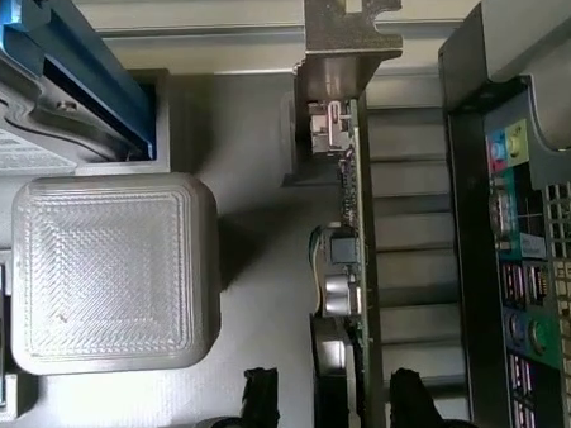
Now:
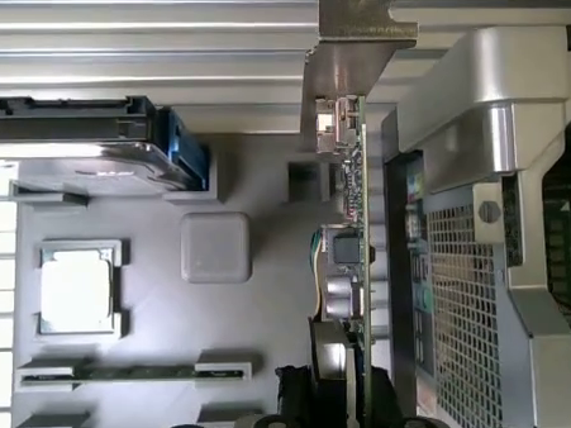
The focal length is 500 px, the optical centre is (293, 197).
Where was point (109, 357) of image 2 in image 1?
out of view
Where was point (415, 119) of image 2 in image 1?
[540, 0]
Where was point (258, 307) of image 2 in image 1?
[250, 352]
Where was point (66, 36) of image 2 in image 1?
out of view
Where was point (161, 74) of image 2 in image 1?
out of view
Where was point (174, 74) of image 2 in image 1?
out of view
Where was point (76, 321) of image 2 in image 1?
out of view
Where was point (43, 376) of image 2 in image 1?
out of view
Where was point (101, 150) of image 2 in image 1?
out of view
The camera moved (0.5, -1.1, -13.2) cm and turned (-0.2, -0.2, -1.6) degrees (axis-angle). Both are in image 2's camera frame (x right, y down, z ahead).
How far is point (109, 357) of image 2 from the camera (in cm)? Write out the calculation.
Same point in image 1: out of view, so can't triangulate
Depth by eye ~ 33.1 cm
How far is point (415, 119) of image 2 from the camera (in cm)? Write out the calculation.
Same point in image 1: (540, 0)
Lens distortion: small
Corrected for the turn = (540, 0) rotated by (0.2, 0.2, 1.6) degrees = (548, 5)
Disparity in x = 548 - 415 = 133 px
Pixels from centre = 548 - 293 = 255 px
Depth = (focal length * move right - pixels from centre * move ahead) / disparity = (500 * 0.5 - 255 * (-13.2)) / 133 = (250 - (-3366)) / 133 = 3616 / 133 = 27.2 cm
